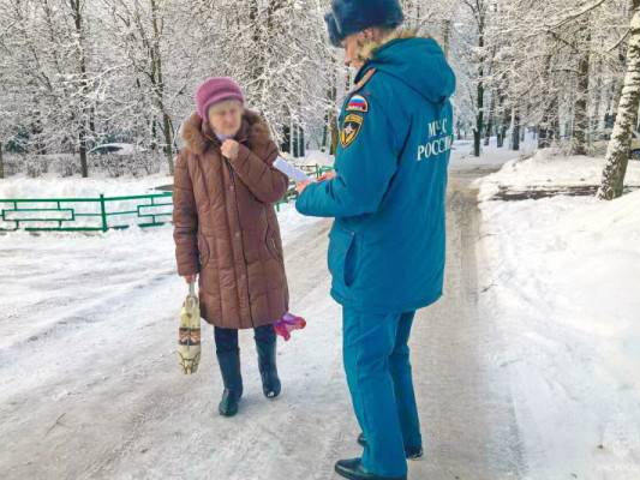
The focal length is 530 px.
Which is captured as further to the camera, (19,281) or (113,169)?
(113,169)

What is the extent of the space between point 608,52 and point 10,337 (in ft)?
60.9

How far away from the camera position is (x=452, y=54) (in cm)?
3974

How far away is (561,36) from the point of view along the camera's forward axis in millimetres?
16804

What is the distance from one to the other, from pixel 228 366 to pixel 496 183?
55.7ft

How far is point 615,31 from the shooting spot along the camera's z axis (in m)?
19.6

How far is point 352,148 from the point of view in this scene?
218cm

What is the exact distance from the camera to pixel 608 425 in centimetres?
313

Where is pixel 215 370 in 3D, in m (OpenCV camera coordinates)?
(-0.82, 1.03, 4.22)

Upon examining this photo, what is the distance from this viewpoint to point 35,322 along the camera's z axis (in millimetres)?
5652

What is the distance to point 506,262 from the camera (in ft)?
24.1

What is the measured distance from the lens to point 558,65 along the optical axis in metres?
20.8

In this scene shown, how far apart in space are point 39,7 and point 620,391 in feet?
96.5

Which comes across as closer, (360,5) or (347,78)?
(360,5)

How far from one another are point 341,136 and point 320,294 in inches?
163

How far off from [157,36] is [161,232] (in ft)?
51.8

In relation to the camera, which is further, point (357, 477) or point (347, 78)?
point (347, 78)

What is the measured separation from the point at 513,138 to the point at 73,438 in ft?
131

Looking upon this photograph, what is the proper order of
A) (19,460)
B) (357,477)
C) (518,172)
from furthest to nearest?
(518,172) > (19,460) > (357,477)

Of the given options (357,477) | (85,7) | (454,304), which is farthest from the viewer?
(85,7)

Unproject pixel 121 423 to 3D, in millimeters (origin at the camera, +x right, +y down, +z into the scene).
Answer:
(-1286, 1189, 3472)

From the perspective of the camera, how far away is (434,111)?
2335 mm

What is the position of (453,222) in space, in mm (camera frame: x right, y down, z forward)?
(2728, -356, 10942)
